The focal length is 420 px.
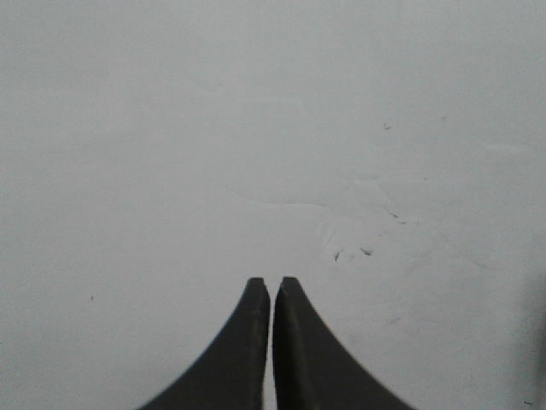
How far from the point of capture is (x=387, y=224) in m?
0.25

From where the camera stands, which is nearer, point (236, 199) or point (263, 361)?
point (263, 361)

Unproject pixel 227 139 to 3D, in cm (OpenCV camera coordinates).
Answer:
(-2.7, -2.8, 24.1)

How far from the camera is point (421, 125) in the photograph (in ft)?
0.78

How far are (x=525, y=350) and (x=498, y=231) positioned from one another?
0.08 meters

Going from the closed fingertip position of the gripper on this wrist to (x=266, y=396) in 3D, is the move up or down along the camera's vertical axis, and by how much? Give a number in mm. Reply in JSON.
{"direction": "down", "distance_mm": 96}

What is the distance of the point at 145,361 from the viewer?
26.5 centimetres

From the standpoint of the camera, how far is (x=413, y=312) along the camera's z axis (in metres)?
0.26

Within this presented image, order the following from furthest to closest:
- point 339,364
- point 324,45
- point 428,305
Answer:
point 428,305 → point 324,45 → point 339,364

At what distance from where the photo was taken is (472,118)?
0.24 meters

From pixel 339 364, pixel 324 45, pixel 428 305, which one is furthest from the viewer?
pixel 428 305

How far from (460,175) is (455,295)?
7.3 cm

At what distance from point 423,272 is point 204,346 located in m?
0.14

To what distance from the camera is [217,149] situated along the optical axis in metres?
0.24

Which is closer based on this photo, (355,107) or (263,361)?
(263,361)

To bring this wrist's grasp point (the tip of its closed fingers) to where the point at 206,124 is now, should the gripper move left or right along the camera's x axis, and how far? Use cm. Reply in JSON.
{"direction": "left", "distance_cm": 3.8}

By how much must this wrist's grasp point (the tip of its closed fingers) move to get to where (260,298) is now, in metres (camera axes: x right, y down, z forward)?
(-0.003, -0.007, -0.018)

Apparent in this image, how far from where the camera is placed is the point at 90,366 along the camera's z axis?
26.5 centimetres

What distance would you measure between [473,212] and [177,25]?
0.649 feet

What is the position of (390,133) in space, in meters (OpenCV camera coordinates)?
(0.066, -0.031, 0.238)

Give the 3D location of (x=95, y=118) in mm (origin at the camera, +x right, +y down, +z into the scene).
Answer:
(-101, -40, 240)

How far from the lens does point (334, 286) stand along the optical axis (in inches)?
10.01

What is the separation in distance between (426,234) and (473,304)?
5.2 cm

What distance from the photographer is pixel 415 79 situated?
23.3cm

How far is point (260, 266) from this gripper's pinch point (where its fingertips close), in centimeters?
13.8

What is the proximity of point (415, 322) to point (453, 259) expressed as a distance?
0.04m
